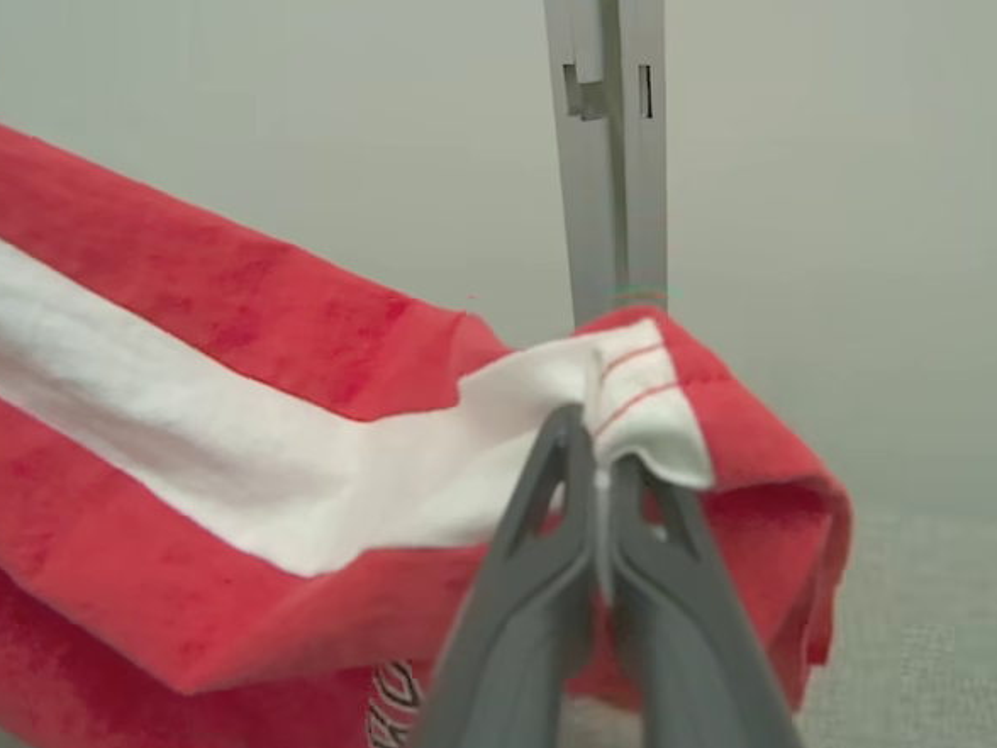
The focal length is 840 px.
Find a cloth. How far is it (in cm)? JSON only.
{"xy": [119, 448], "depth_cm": 16.1}
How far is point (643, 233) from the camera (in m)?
0.63
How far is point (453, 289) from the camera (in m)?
0.70
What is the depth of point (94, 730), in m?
0.18
